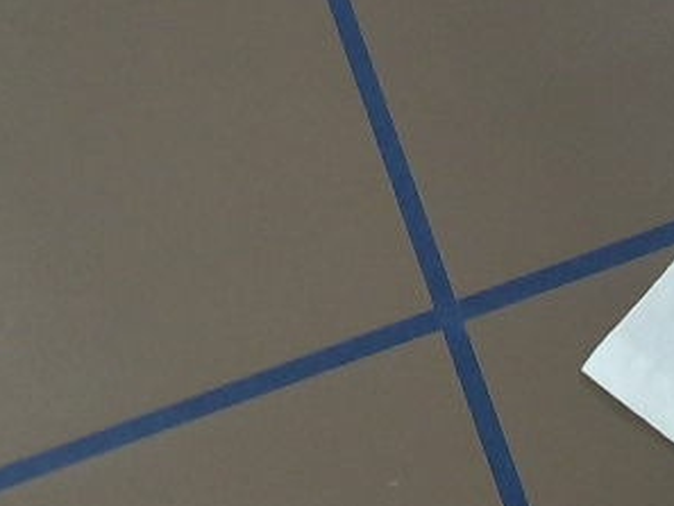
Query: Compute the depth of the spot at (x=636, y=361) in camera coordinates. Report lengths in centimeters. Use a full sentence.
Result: The depth of the spot at (x=636, y=361) is 43.0 cm.
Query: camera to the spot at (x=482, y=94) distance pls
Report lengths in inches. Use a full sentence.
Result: The estimated depth of the spot at (x=482, y=94) from the camera is 18.9 in.
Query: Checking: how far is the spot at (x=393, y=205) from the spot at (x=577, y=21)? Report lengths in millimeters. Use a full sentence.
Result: The Euclidean distance from the spot at (x=393, y=205) to the spot at (x=577, y=21) measures 119 mm.
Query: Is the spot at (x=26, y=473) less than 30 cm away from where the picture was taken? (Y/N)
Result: N
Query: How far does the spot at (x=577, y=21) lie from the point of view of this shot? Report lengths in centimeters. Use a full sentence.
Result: Seen from the camera, the spot at (x=577, y=21) lies at a depth of 48.0 cm.
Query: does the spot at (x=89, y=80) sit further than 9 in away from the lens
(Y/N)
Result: Y
